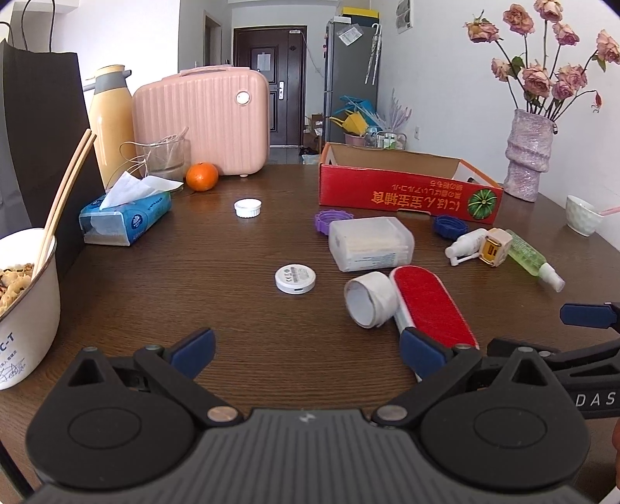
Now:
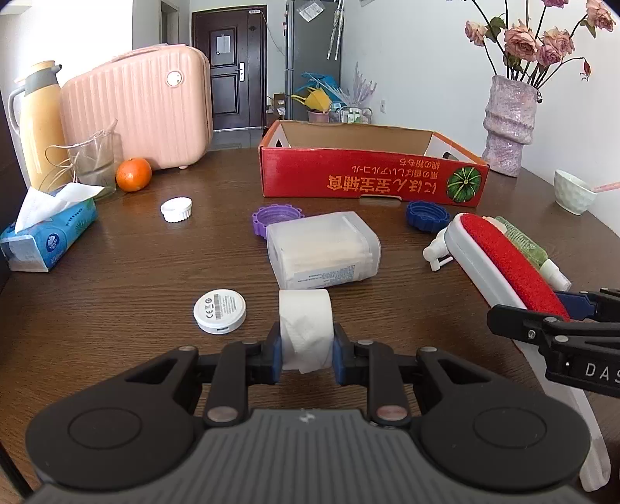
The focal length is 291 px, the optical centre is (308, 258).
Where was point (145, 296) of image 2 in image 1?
[230, 267]
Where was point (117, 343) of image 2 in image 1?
[208, 297]
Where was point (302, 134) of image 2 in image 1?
[349, 156]
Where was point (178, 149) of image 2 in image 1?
[241, 160]
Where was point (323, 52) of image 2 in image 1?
[361, 77]
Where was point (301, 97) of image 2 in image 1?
[339, 119]
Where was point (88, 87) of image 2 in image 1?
[162, 95]
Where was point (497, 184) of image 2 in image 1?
[516, 208]
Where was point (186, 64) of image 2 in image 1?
[254, 86]
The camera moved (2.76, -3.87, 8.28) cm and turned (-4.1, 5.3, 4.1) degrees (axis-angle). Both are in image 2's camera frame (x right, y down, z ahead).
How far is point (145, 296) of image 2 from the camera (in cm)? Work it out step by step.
Same point in image 1: (230, 267)
Lens distortion: too large to triangulate
Estimated depth ≈ 22.6 cm
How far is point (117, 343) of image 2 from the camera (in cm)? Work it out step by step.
Same point in image 1: (208, 297)
Lens distortion: too large to triangulate
Estimated depth ≈ 18.2 cm
